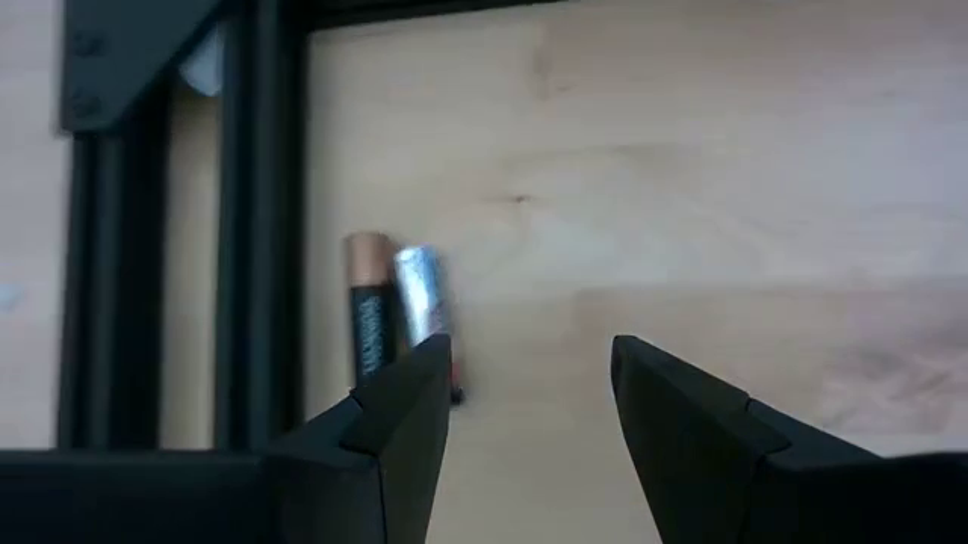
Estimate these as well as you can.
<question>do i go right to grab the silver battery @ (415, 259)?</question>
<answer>no</answer>
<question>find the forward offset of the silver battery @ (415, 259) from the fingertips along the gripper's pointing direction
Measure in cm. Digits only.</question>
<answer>4.7</answer>
